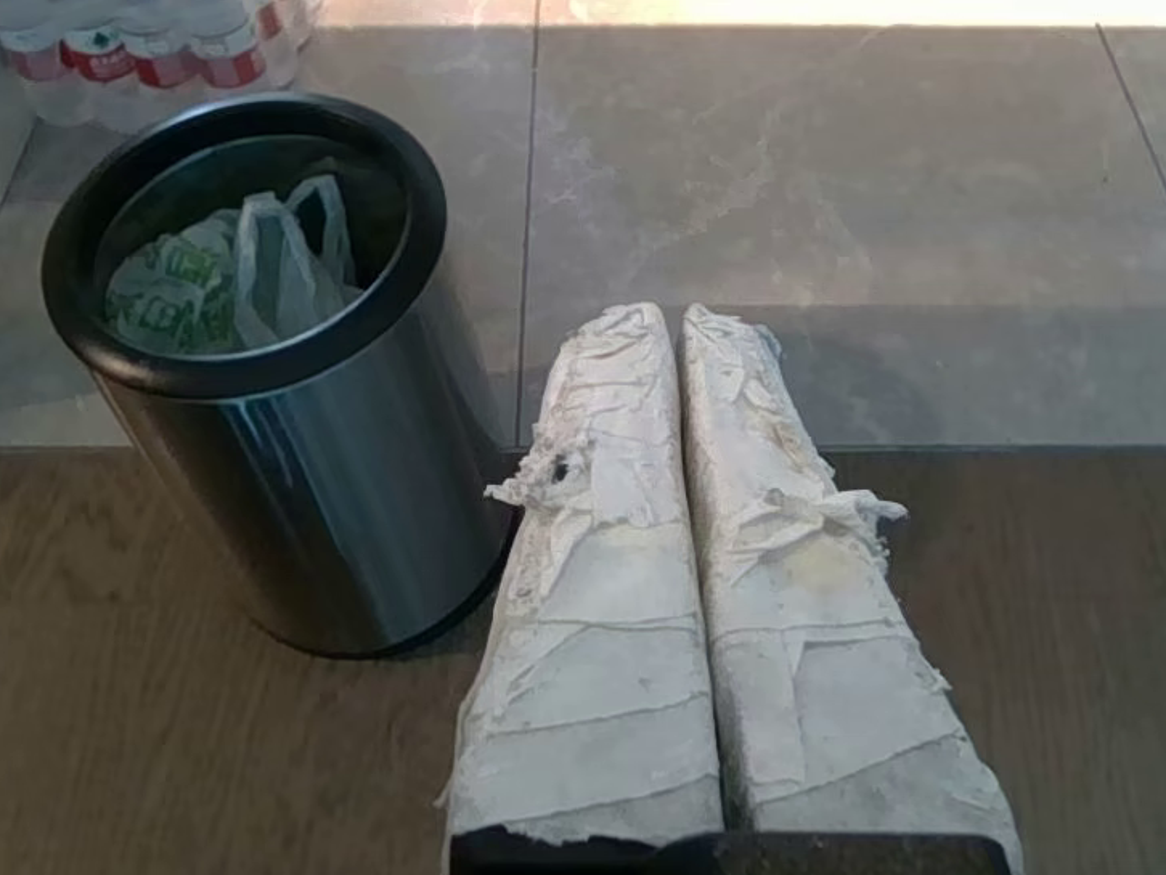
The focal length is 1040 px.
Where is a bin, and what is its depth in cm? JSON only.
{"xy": [315, 440], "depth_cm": 53.2}
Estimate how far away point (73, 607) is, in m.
0.77
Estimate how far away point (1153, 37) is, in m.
1.12
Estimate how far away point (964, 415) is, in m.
0.85
